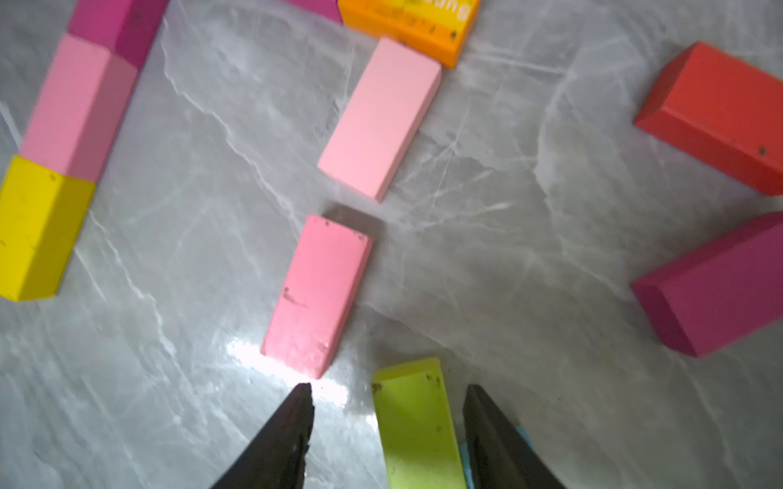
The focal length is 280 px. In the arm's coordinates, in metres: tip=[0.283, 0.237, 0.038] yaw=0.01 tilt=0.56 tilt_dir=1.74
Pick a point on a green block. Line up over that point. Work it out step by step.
Green block: pixel (417, 423)
Spot straight below the gripper: (394, 381)
Offset right in the picture ~ 0.010 m
Offset up in the picture ~ -0.015 m
Picture right, in the arm's axes = (cos(yaw), sin(yaw)) = (cos(0.01), sin(0.01)) = (1.000, 0.010)
Picture up, in the arm's axes = (-sin(yaw), cos(yaw)) = (-0.010, 1.000)
Move = offset right * picture right + offset up * picture up = 0.010 * (1.000, 0.010) + (-0.015) * (-0.010, 1.000) = (0.010, -0.015) m
Goal = tip + move = (0.283, 0.237) + (0.010, -0.015) = (0.293, 0.222) m
Distance to move = sqrt(0.010**2 + (-0.015)**2) = 0.018 m
Lined up before moving (within 0.02 m)? 0.018 < 0.02, so yes
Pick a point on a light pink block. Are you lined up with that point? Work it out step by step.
Light pink block: pixel (379, 116)
Spot straight below the gripper: (394, 381)
Offset right in the picture ~ -0.006 m
Offset up in the picture ~ 0.102 m
Picture right, in the arm's axes = (cos(yaw), sin(yaw)) = (cos(0.01), sin(0.01)) = (1.000, 0.010)
Picture up, in the arm's axes = (-sin(yaw), cos(yaw)) = (-0.010, 1.000)
Move = offset right * picture right + offset up * picture up = -0.006 * (1.000, 0.010) + 0.102 * (-0.010, 1.000) = (-0.007, 0.102) m
Goal = tip + move = (0.283, 0.237) + (-0.007, 0.102) = (0.276, 0.339) m
Distance to move = sqrt((-0.007)**2 + 0.102**2) = 0.102 m
Lined up (within 0.02 m)? 0.102 >= 0.02, so no
